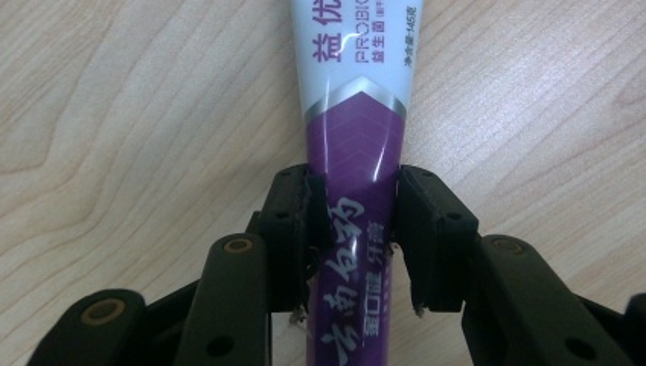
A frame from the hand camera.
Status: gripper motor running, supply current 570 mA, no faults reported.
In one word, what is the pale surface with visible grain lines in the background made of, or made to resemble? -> Wood
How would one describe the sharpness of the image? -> Slightly soft and grainy
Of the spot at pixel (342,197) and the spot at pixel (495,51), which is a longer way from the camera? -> The spot at pixel (495,51)
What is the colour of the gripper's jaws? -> Black
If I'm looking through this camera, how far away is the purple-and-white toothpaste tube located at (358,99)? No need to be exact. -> About 3 inches
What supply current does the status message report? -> 570 mA
